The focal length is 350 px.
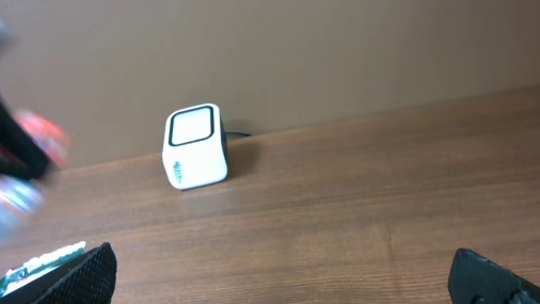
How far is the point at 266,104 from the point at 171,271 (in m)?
0.337

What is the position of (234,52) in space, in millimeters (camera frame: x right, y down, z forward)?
(-60, -168, 580)

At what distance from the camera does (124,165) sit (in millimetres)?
658

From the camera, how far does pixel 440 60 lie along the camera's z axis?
56.1cm

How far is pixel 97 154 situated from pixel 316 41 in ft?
1.558

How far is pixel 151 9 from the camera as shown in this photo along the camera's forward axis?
555 millimetres

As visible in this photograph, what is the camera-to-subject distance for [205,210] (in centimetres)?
46.6

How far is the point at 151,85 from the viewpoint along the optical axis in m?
0.619

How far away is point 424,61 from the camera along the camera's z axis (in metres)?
0.564

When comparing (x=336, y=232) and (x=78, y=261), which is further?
(x=336, y=232)

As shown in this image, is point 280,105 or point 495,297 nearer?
point 495,297

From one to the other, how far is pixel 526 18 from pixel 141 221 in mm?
659

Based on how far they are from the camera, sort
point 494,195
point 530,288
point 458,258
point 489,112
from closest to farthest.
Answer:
point 530,288 < point 458,258 < point 494,195 < point 489,112

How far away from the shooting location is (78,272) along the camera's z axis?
81mm

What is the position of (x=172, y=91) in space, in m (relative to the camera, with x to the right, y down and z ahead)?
(-0.174, -0.109, 0.620)

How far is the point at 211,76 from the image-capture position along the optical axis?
0.602 metres

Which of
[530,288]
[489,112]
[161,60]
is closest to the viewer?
[530,288]

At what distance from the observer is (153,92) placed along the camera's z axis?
0.624 metres

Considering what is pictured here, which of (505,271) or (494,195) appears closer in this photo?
(505,271)

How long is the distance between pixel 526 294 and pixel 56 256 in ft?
1.667

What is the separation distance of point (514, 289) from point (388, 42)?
21.54 inches

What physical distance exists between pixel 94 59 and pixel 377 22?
1.583ft

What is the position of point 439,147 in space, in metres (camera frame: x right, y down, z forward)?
(0.234, -0.006, 0.469)
